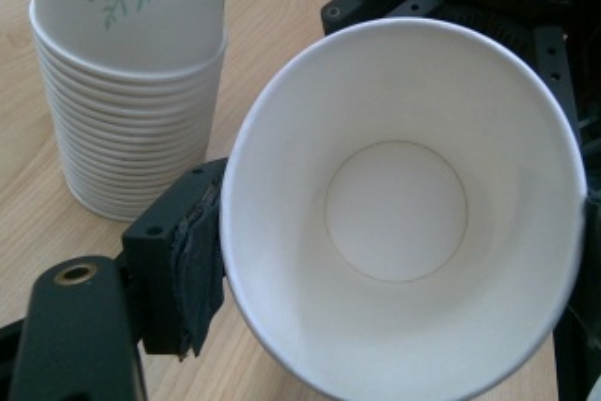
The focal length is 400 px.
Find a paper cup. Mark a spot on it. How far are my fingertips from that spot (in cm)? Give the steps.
Where the fingertips would meet: at (375, 185), depth ≈ 11.2 cm
Paper cup: at (399, 206), depth ≈ 13.3 cm
Forward = object depth − fingertip depth = 13.3 − 11.2 = 2.1 cm
Right of the fingertips ≈ 1.0 cm
Down from the fingertips ≈ 0.7 cm
Straight-line distance = √(forward² + right² + down²) = √(2.1² + 1.0² + 0.7²) = 2.4 cm
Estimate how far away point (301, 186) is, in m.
0.114
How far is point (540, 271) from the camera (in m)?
0.086
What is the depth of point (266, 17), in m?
0.387
